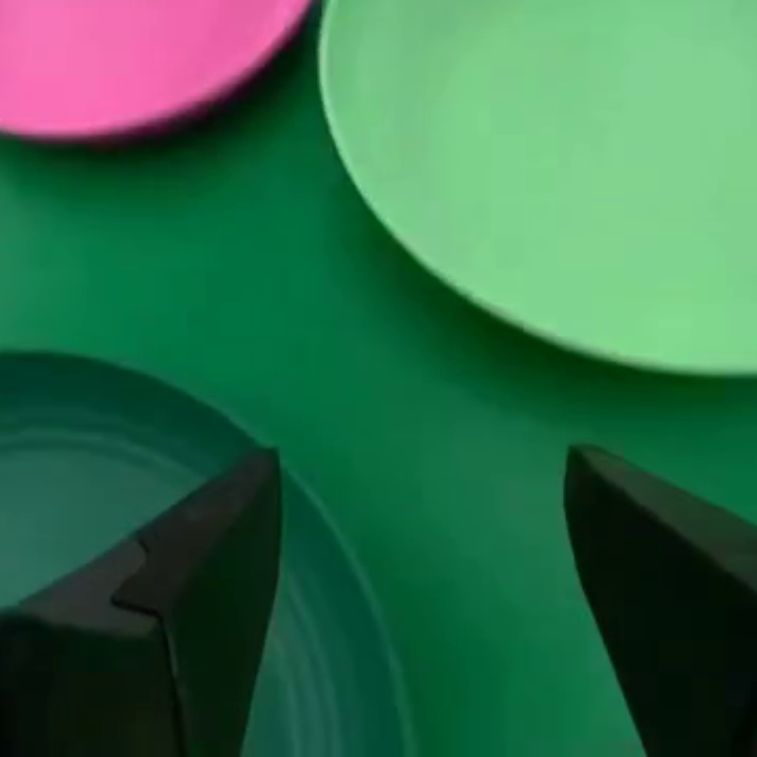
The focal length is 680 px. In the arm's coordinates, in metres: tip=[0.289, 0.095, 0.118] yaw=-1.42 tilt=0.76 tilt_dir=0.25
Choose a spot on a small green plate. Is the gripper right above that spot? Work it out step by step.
Small green plate: pixel (707, 179)
Spot straight below the gripper: (419, 582)
Offset right in the picture: about 0.107 m
Offset up in the picture: about 0.137 m
Picture right, in the arm's axes = (cos(yaw), sin(yaw)) = (cos(-1.42), sin(-1.42)) = (0.150, -0.989)
Picture up, in the arm's axes = (-sin(yaw), cos(yaw)) = (0.989, 0.150)
Move = offset right * picture right + offset up * picture up = 0.107 * (0.150, -0.989) + 0.137 * (0.989, 0.150) = (0.152, -0.085) m
Target = tip + move = (0.289, 0.095) + (0.152, -0.085) = (0.441, 0.010) m
Length of the move = sqrt(0.152^2 + (-0.085)^2) = 0.174 m
Lined up (within 0.02 m)? 0.174 >= 0.02, so no
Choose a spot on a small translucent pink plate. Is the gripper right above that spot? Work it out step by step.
Small translucent pink plate: pixel (49, 70)
Spot straight below the gripper: (419, 582)
Offset right in the picture: about -0.160 m
Offset up in the picture: about 0.221 m
Picture right, in the arm's axes = (cos(yaw), sin(yaw)) = (cos(-1.42), sin(-1.42)) = (0.150, -0.989)
Picture up, in the arm's axes = (-sin(yaw), cos(yaw)) = (0.989, 0.150)
Move = offset right * picture right + offset up * picture up = -0.160 * (0.150, -0.989) + 0.221 * (0.989, 0.150) = (0.195, 0.191) m
Target = tip + move = (0.289, 0.095) + (0.195, 0.191) = (0.484, 0.286) m
Length of the move = sqrt(0.195^2 + 0.191^2) = 0.273 m
Lined up (within 0.02 m)? 0.273 >= 0.02, so no
